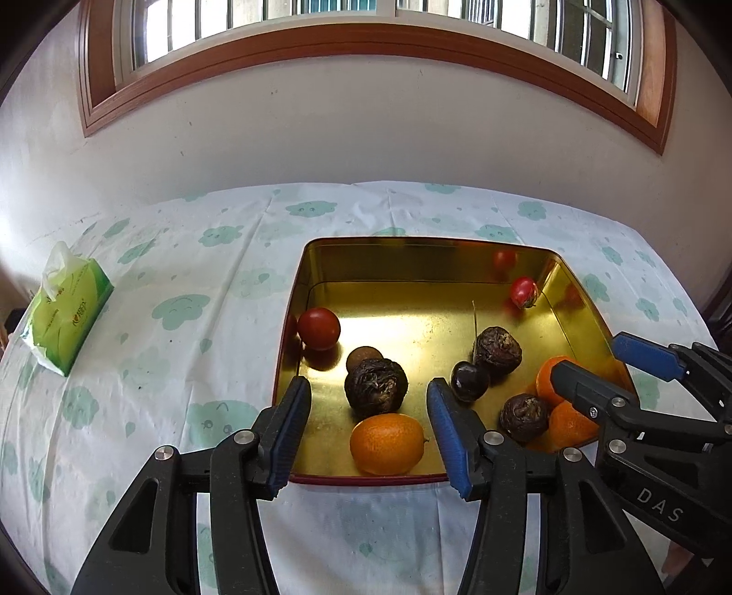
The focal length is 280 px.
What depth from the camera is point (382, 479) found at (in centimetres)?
10.4

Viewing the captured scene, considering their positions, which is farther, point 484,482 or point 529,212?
point 529,212

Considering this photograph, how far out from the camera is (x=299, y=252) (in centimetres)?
28.7

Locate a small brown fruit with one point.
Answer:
[361, 355]

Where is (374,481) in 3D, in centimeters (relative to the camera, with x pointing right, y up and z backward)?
(0.2, -7.3, -10.5)

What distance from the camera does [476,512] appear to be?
0.128 meters

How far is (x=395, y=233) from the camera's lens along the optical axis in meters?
0.313

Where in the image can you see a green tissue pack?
[68, 311]

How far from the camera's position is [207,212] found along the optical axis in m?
0.354

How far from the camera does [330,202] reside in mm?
363

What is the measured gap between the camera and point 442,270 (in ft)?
0.814

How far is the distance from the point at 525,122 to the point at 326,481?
2.101 ft

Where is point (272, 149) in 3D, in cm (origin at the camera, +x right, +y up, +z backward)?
(-18.9, 31.6, -46.7)

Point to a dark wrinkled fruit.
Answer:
(375, 383)

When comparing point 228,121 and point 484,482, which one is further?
point 228,121

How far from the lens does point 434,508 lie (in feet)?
0.433

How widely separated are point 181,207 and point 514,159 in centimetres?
64.0

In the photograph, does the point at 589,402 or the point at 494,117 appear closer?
the point at 589,402

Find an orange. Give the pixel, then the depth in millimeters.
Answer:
(388, 443), 131 millimeters

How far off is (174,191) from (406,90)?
550mm

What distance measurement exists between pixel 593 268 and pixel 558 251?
62mm

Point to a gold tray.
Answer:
[293,320]
